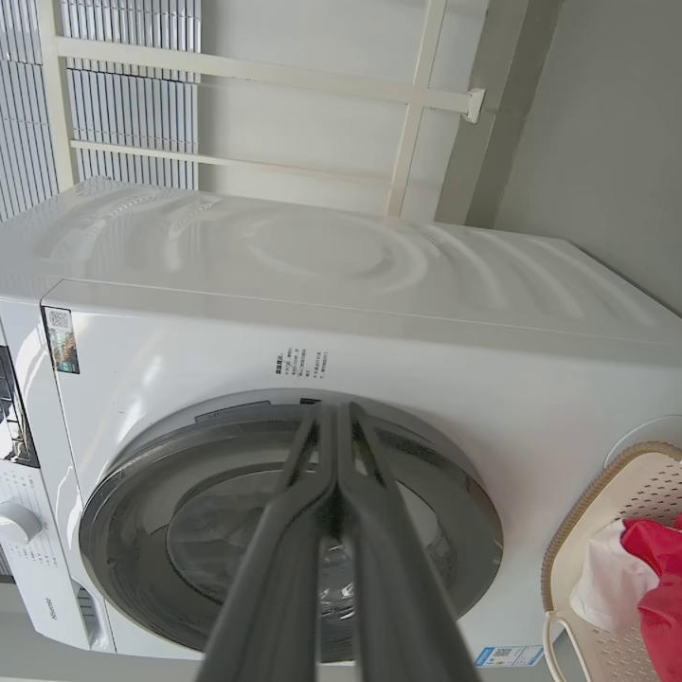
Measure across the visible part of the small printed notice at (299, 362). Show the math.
True size ≈ 4.7 cm
Opposite edges: (276, 360), (327, 365)
Size in the image = √((327 − 276)² + (365 − 360)²) = 51 px
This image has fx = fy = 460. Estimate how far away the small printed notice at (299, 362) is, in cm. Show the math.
Depth = focal length × true size ÷ size in the image = 460 × 4.7 ÷ 51 = 42.4 cm
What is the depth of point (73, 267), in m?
0.462
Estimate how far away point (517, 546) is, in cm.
55.8
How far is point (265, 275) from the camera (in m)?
0.490
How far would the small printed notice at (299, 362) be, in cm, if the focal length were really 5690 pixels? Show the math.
Depth = focal length × true size ÷ size in the image = 5690 × 4.7 ÷ 51 = 524.4 cm
